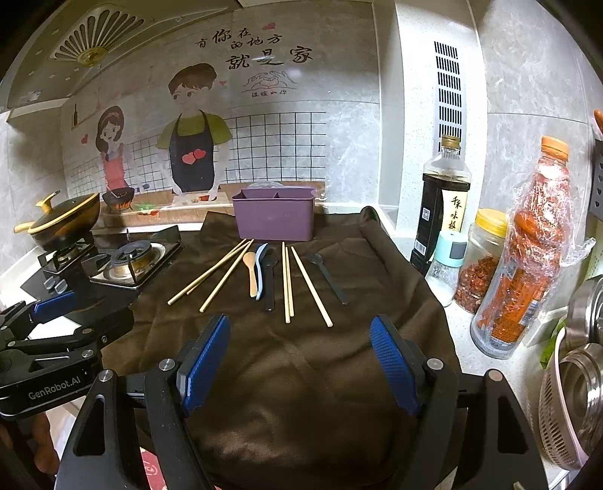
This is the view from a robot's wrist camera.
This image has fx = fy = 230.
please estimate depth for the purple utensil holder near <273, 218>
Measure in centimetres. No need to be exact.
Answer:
51 cm.
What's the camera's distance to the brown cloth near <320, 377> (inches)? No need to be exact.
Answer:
9 in.
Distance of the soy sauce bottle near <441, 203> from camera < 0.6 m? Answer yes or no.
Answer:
Yes.
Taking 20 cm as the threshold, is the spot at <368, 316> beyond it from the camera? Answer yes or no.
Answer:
Yes.
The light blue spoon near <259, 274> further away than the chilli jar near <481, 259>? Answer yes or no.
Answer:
Yes.
